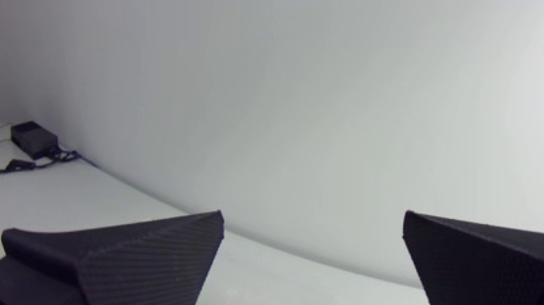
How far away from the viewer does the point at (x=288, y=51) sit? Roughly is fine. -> Around 53 cm.
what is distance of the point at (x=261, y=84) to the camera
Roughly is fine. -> Around 57 cm.
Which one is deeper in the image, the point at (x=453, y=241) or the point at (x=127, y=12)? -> The point at (x=127, y=12).
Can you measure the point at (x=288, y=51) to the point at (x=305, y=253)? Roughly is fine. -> Around 43 cm.
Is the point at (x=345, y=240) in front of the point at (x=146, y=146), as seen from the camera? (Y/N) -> Y.
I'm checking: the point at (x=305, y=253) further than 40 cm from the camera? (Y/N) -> Y.
